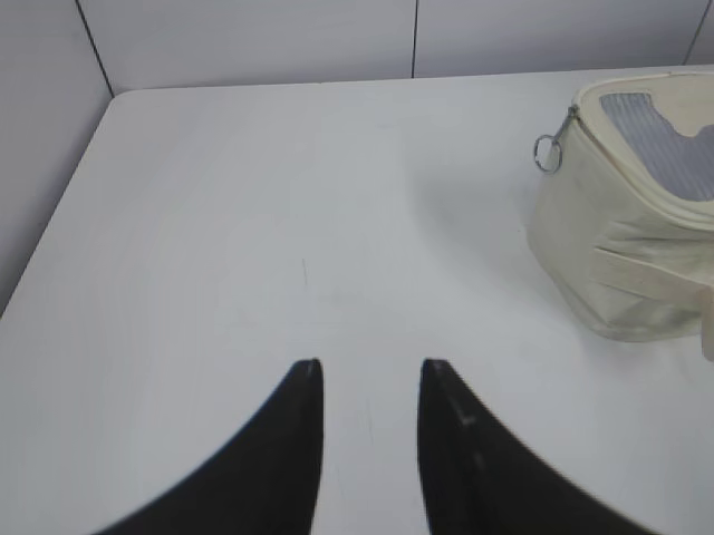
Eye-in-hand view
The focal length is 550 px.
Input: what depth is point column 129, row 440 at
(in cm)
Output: 37.0 centimetres
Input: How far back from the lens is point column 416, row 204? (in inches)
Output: 20.9 inches
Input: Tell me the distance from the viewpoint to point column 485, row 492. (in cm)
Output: 7.1 centimetres
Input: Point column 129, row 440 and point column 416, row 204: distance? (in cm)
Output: 31.4 centimetres
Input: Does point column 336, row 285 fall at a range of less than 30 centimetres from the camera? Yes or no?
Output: no
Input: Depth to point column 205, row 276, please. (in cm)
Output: 46.9 centimetres
